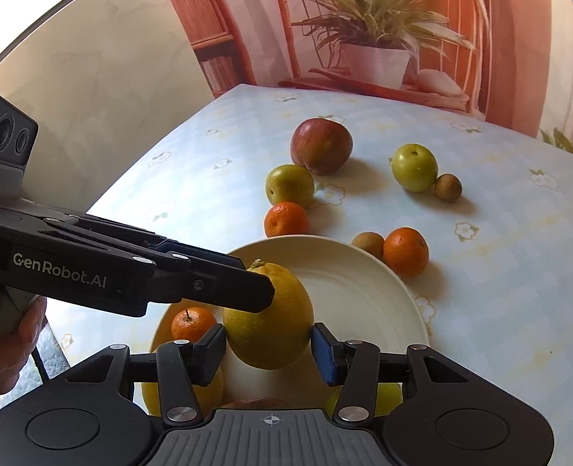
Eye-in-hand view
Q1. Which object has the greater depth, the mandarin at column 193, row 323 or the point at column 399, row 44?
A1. The point at column 399, row 44

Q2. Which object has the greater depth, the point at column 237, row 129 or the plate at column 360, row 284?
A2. The point at column 237, row 129

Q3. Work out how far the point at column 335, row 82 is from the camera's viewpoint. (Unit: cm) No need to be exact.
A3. About 57 centimeters

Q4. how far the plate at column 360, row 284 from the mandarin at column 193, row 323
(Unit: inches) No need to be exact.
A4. About 5 inches

